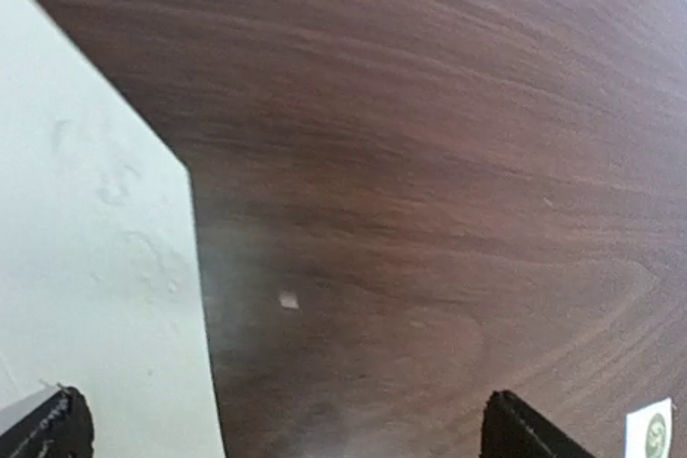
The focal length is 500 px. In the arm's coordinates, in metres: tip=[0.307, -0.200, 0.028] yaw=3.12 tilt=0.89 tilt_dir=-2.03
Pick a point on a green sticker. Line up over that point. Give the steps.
Green sticker: at (658, 424)
Where the gripper would land: (243, 410)
Offset right in the picture ≈ 0.256 m
Offset up in the picture ≈ -0.049 m
Picture right, in the arm's axes = (cos(yaw), sin(yaw)) = (cos(3.12), sin(3.12)) = (-1.000, 0.022)
Picture up, in the arm's axes = (-sin(yaw), cos(yaw)) = (-0.022, -1.000)
Move = offset right · picture right + offset up · picture up = 0.256 · (-1.000, 0.022) + (-0.049) · (-0.022, -1.000) = (-0.255, 0.055) m
Target = tip + move = (0.307, -0.200) + (-0.255, 0.055) = (0.052, -0.145) m
Length of the move = √((-0.255)² + 0.055²) = 0.261 m
Lined up before moving (within 0.02 m)? 0.261 ≥ 0.02, so no
